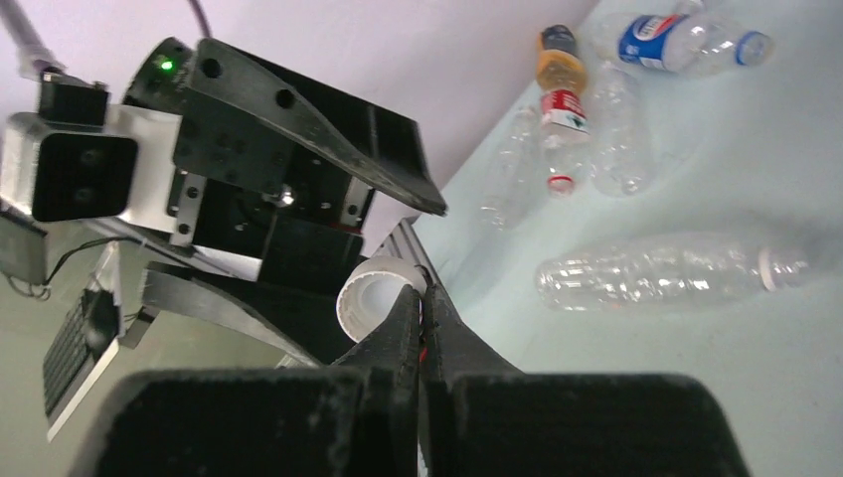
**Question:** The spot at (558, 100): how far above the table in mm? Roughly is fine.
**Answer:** 56

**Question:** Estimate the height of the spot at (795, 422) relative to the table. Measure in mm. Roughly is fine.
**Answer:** 0

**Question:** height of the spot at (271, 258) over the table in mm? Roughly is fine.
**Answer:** 309

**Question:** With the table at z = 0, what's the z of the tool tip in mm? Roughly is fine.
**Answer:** 281

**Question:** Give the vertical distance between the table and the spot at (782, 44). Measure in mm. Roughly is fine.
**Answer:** 0

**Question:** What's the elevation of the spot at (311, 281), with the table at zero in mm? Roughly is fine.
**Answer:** 285

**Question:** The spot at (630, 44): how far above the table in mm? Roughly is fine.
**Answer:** 48

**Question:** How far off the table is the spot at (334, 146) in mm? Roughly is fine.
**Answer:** 326

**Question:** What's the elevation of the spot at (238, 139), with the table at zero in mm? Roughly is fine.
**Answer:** 353

